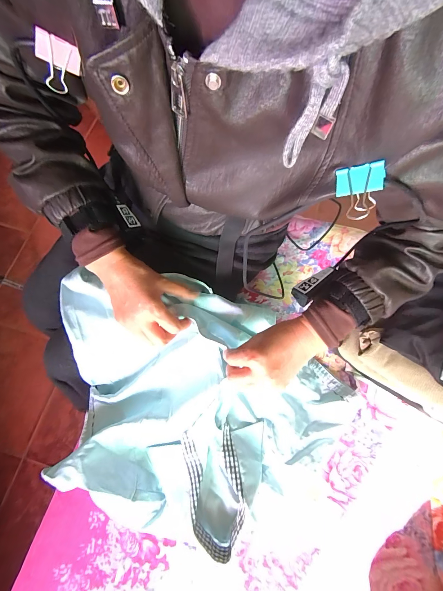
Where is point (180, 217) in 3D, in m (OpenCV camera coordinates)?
(-0.061, -0.118, 0.384)

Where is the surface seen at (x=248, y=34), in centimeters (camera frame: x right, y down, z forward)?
(1.4, -13.9, 13.6)

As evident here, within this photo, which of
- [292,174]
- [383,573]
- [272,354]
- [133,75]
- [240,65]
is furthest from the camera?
[383,573]

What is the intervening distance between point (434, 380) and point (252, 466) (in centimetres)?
31.5

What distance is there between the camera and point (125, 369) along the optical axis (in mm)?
444

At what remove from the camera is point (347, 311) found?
0.324 metres

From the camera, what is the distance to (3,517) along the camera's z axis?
0.808 m

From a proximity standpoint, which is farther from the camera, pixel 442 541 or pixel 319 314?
pixel 442 541

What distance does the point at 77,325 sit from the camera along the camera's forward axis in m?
0.433

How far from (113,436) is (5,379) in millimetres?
829

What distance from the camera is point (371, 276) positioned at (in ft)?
1.019

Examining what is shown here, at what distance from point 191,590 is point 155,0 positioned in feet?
2.215

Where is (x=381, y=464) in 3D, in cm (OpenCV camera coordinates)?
(28.2, 29.8, 45.1)

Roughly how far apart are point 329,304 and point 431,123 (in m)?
0.213

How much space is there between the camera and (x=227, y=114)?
18.6 centimetres

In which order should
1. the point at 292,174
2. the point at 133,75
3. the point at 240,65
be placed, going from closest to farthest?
the point at 240,65, the point at 133,75, the point at 292,174

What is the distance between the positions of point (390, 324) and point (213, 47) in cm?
41.3

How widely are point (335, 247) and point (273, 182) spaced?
391 millimetres

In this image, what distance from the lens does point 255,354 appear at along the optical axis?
1.036 feet

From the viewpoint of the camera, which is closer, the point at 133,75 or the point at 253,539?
the point at 133,75

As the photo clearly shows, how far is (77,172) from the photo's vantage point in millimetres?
308

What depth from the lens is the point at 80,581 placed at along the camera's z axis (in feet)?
1.302

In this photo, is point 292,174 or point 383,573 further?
point 383,573
